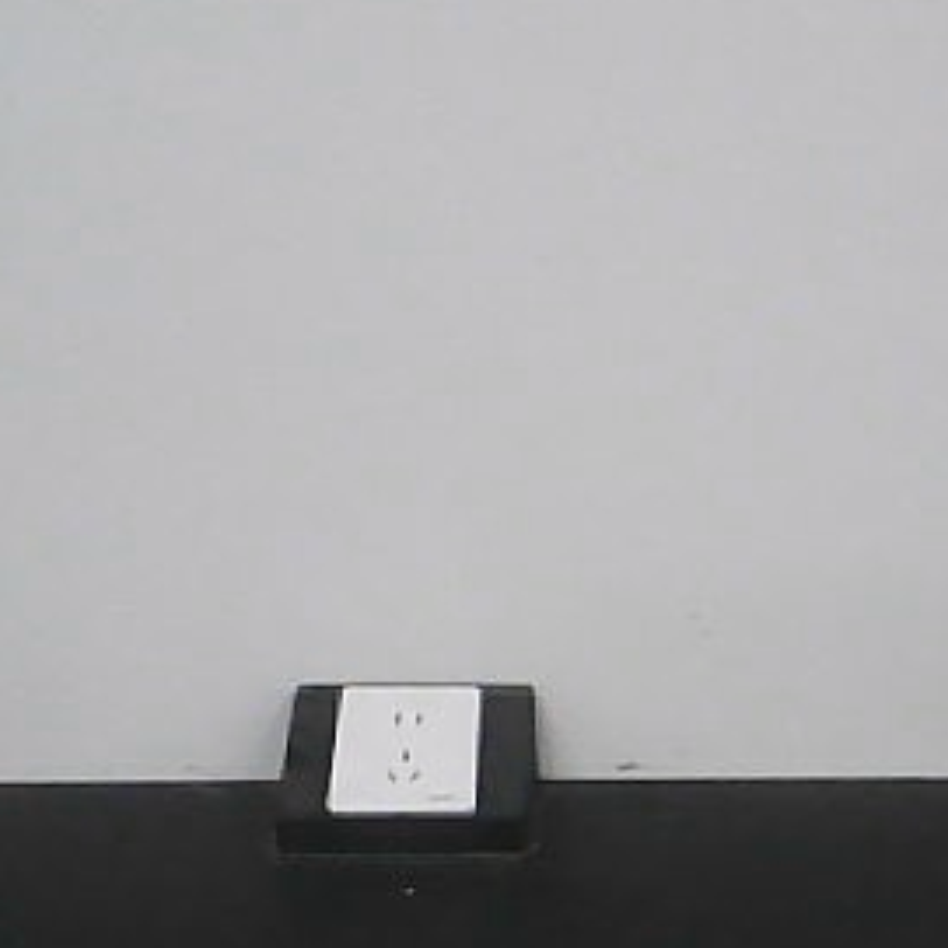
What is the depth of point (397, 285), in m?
0.962
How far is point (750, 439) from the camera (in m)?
1.009
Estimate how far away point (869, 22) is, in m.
0.917
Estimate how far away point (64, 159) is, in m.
0.939
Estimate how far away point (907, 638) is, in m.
1.059
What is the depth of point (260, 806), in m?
1.069
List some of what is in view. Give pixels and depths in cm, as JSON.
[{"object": "black socket mounting box", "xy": [508, 820], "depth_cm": 101.7}]
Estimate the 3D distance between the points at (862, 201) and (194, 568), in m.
0.447
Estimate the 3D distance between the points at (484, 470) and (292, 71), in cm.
23.9
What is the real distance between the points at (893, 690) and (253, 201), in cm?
47.3
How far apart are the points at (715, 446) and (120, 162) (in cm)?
36.4
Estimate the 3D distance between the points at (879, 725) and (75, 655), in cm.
50.1
